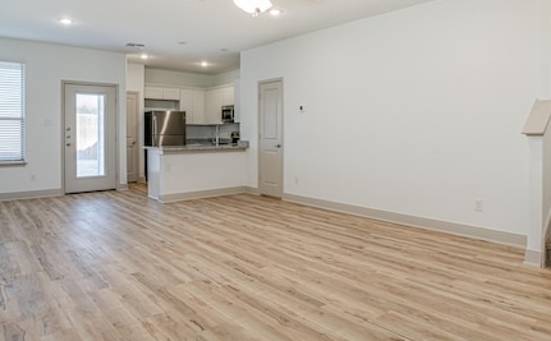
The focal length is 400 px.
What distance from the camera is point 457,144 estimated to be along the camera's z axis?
4467 millimetres

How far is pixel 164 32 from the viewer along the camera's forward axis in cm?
644

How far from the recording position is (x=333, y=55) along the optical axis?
19.5 feet

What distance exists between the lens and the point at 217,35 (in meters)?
6.54

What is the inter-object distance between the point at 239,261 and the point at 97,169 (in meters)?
5.57

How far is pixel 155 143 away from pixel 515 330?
826 cm

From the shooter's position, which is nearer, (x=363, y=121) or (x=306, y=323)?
(x=306, y=323)

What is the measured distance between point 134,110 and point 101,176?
191cm

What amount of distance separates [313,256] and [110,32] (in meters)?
5.01

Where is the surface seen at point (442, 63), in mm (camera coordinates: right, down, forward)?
(1989, -1270, 4543)

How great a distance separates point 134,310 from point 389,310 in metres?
1.68

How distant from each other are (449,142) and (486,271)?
1.77m

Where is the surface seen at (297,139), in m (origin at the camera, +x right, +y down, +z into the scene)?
(0.39, -0.52, 6.72)

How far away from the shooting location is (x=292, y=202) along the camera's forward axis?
22.4 ft

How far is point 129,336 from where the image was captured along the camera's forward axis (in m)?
2.38

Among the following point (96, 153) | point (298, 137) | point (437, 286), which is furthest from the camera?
point (96, 153)

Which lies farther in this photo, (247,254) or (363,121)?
(363,121)

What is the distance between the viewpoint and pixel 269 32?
6348 mm

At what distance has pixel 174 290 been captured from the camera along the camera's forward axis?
10.00 ft

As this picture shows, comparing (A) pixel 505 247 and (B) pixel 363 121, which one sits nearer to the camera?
(A) pixel 505 247

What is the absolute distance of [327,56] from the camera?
605 cm

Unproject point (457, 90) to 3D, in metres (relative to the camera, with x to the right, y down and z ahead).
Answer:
(2.11, -0.93, 4.43)

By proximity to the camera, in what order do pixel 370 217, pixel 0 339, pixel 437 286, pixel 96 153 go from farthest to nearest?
pixel 96 153 > pixel 370 217 > pixel 437 286 > pixel 0 339
